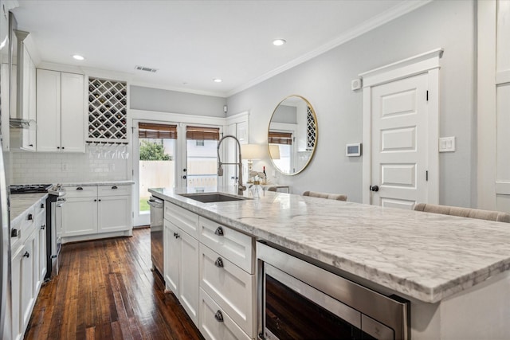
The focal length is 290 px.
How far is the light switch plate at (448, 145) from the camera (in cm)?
255.8
